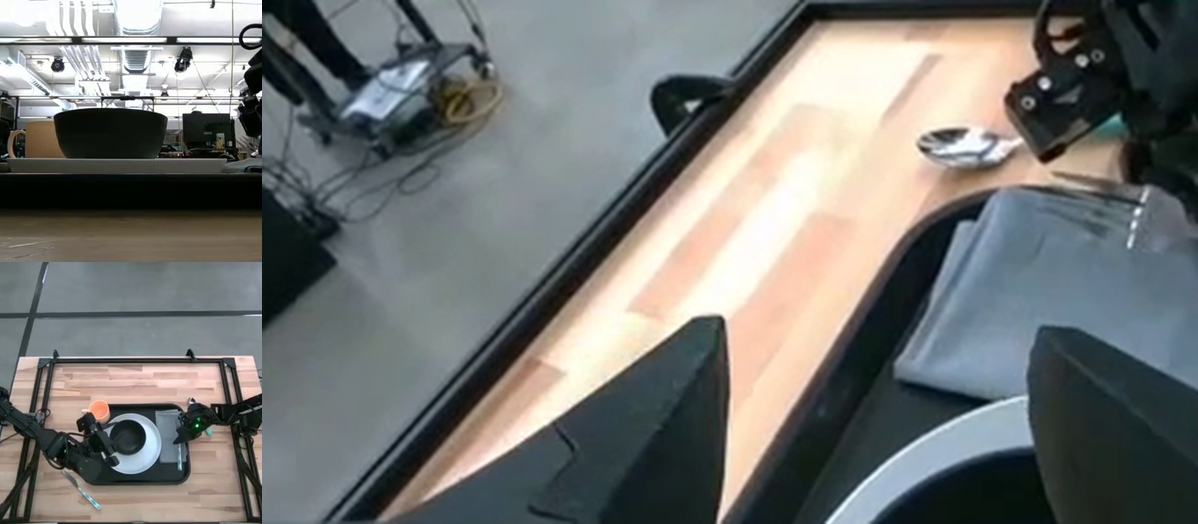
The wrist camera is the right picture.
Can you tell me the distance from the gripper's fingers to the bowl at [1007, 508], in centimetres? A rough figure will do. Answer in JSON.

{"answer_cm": 22}

